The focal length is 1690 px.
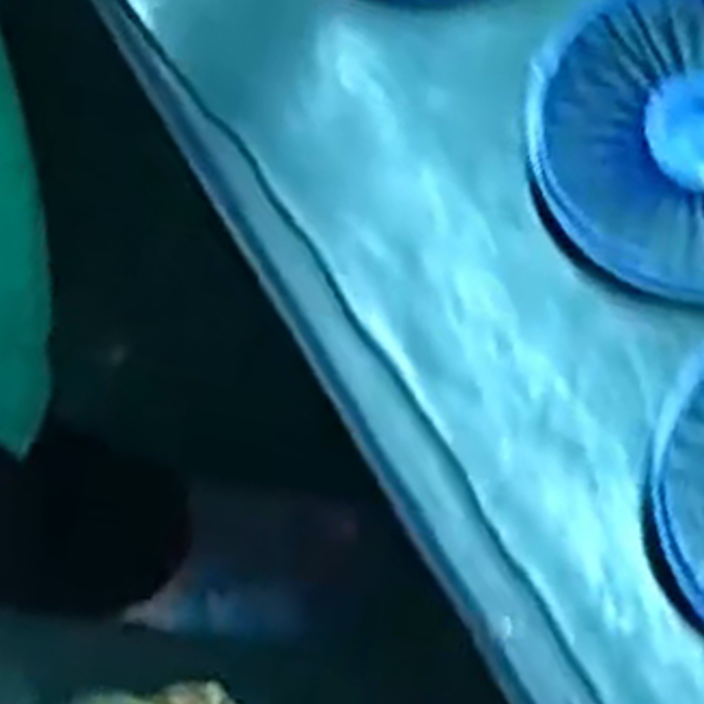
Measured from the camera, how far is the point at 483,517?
0.407 metres

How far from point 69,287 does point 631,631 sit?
72.7 centimetres

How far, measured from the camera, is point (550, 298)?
42.3 cm

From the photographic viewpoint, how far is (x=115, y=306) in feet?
3.539

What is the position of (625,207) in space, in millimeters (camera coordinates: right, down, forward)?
(69, -36, 423)

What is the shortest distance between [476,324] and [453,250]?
0.022 metres

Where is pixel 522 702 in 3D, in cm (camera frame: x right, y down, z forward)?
(4.0, 8.3, 39.7)

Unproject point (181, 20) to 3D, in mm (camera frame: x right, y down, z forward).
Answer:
(-46, -90, 463)

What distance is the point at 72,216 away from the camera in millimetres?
1066

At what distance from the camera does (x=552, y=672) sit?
396mm

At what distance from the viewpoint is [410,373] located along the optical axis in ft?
1.379

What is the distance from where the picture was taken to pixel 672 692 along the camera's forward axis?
391 millimetres

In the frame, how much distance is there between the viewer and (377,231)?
1.432 feet

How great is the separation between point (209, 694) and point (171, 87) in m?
0.174

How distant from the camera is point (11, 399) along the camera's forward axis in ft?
2.392
